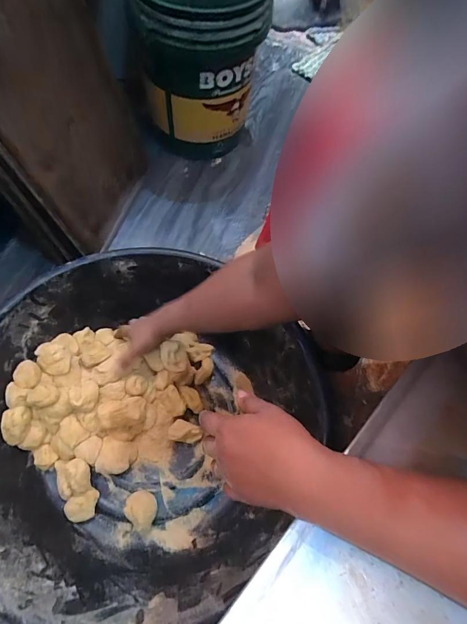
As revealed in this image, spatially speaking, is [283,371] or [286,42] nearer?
[283,371]

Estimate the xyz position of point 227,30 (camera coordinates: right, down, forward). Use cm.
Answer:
(-1.4, -51.0, 68.7)

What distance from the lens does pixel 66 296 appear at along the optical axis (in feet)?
1.973

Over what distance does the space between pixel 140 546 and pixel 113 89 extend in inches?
35.18

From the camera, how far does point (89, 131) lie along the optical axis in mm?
751

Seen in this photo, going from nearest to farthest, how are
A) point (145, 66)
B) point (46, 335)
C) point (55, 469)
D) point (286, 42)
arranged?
1. point (55, 469)
2. point (46, 335)
3. point (145, 66)
4. point (286, 42)

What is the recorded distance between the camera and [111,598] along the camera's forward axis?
1.321 feet

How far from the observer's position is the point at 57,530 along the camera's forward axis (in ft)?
1.602

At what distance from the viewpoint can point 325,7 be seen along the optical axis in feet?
3.877

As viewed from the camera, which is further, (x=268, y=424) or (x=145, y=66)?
(x=145, y=66)

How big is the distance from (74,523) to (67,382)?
0.231 meters

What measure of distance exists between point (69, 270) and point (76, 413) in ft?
0.800

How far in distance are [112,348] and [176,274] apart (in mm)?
185

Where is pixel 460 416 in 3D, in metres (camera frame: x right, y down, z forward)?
(0.212, 0.101, 0.323)

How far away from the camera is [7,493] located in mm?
472

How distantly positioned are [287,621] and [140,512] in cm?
37.0

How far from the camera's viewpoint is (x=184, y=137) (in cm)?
89.6

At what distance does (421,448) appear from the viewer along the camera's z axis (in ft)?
0.985

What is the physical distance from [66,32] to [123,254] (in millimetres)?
387

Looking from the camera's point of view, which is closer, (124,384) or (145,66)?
(124,384)

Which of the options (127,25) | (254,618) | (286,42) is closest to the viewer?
(254,618)

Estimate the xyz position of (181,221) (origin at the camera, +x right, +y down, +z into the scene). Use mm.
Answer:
(-130, -212, 860)

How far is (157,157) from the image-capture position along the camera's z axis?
90.7 cm
